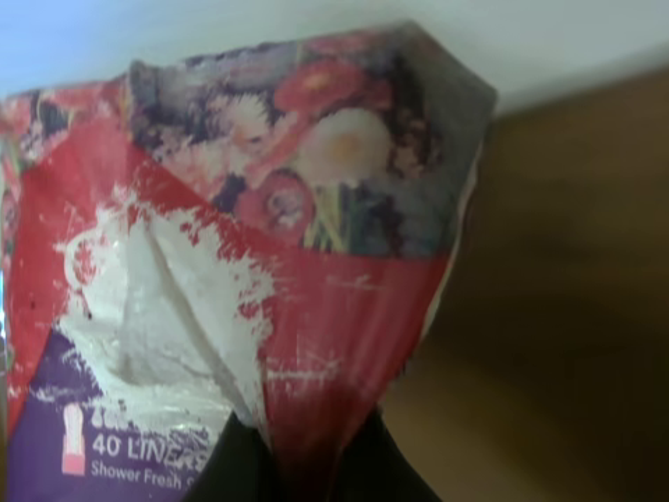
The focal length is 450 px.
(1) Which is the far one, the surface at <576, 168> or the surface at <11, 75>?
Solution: The surface at <576, 168>
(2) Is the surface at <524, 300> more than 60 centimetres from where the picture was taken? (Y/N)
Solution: N
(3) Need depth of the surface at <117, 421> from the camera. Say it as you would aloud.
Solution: Nine centimetres
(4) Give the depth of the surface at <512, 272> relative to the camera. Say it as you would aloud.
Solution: Twenty-five centimetres
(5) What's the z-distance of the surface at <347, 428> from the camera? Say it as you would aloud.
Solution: Seven centimetres
